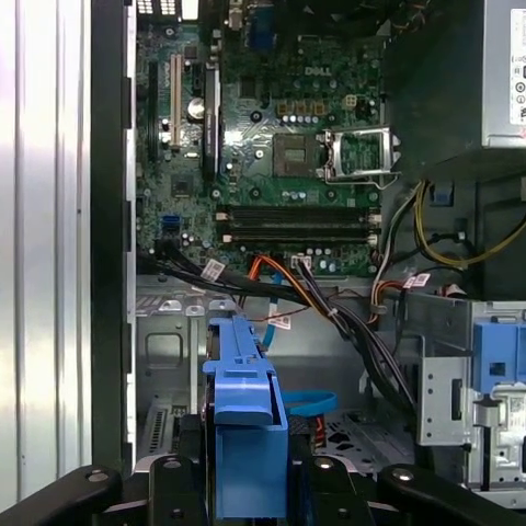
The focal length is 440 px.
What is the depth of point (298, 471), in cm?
11.9
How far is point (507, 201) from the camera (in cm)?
40.4
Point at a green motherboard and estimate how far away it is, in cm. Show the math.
Pixel: (262, 197)
Opposite edges: (249, 264), (264, 51)
Size in the image = sqrt((264 - 249)**2 + (264 - 51)**2) = 214 px
True size ~ 20.9 cm
Distance = focal length * true size / size in the image = 440 * 20.9 / 214 = 43.0 cm
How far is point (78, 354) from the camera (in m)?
0.438
